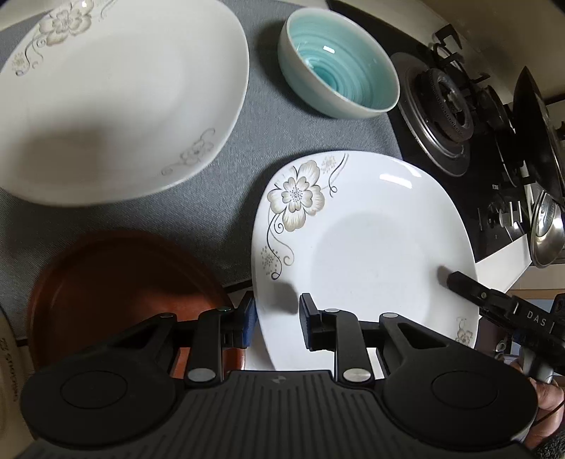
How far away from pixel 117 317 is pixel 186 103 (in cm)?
13.9

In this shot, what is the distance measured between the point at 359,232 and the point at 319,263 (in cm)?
4.2

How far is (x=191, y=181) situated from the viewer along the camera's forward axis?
15.7 centimetres

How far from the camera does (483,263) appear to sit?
33.9 cm

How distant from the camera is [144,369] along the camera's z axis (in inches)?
2.25

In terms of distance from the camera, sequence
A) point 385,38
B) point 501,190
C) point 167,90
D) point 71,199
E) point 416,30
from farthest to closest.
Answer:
point 501,190 > point 416,30 > point 385,38 > point 167,90 > point 71,199

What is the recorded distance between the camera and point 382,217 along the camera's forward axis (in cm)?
20.0

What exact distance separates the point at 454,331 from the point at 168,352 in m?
0.252

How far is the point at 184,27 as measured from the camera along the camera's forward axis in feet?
0.479

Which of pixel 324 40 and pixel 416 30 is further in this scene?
pixel 416 30

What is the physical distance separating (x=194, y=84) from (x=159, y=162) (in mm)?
63

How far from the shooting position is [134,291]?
0.448ft

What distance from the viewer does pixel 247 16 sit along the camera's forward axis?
187 millimetres

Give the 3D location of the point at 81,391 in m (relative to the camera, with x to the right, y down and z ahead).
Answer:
(-0.049, 0.038, 0.043)

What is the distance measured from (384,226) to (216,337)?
164mm

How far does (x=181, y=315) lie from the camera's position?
5.66 inches

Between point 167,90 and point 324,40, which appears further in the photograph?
point 324,40

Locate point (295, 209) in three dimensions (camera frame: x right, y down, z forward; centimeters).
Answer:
(0.9, -1.6, 16.2)

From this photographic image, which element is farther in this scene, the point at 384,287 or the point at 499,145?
the point at 499,145

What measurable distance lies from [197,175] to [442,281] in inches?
9.32

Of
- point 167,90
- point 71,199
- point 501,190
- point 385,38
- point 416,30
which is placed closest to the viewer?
point 71,199

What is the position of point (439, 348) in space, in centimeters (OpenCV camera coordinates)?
(4.8, 3.4, 6.5)

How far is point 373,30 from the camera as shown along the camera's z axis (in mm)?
276
